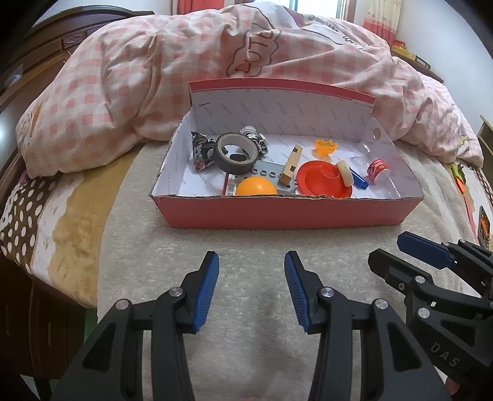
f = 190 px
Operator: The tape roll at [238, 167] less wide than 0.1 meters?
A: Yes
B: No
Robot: A
